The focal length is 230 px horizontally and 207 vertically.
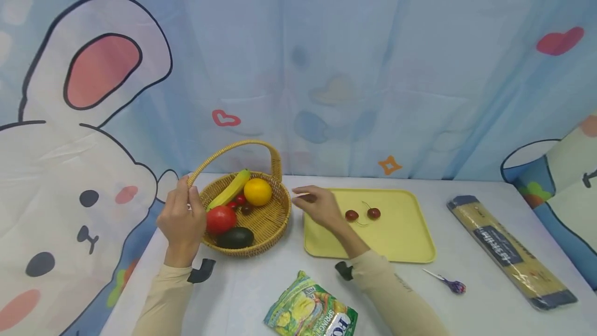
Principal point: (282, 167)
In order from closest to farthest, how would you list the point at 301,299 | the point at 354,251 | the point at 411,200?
the point at 354,251, the point at 301,299, the point at 411,200

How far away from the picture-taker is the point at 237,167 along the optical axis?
724 mm

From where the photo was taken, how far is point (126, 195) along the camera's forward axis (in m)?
0.553

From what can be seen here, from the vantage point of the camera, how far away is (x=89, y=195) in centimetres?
47.8

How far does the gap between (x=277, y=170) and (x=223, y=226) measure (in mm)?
206

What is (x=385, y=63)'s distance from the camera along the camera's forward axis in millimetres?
441

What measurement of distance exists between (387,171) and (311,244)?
331mm

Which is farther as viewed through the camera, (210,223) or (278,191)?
(278,191)

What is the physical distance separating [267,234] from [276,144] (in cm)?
27.5

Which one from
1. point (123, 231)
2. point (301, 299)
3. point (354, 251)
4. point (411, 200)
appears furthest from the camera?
point (411, 200)

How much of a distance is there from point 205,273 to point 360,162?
50.6 cm

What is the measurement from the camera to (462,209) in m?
0.590

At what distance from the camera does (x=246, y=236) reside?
0.550 metres

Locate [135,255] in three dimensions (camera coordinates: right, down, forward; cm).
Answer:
(-38.8, 25.7, 60.5)

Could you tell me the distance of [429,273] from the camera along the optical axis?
50.2 cm

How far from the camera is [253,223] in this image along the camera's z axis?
0.627 metres

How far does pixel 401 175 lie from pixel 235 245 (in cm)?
54.7

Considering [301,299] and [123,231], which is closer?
[301,299]

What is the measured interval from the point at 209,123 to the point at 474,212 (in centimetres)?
71.9

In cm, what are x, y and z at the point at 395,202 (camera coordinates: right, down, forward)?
(31.7, 10.8, 64.3)

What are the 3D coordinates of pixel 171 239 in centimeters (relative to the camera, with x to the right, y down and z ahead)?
(-19.6, 14.0, 40.3)

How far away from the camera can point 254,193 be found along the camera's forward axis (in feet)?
2.018

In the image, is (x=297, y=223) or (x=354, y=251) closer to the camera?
(x=354, y=251)
